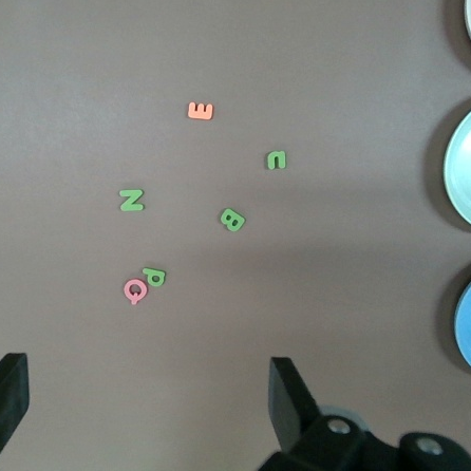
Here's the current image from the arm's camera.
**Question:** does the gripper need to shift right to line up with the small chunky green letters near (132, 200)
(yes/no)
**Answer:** No.

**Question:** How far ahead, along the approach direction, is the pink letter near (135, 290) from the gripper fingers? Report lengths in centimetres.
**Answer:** About 43.3 cm.

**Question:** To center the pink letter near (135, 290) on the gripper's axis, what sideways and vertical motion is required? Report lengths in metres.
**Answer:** 0.049 m to the left, 0.077 m down.

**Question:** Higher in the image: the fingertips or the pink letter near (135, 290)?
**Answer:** The pink letter near (135, 290).

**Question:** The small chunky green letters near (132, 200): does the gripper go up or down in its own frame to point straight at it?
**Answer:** Up.

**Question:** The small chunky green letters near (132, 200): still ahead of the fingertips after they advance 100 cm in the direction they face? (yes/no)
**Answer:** No.

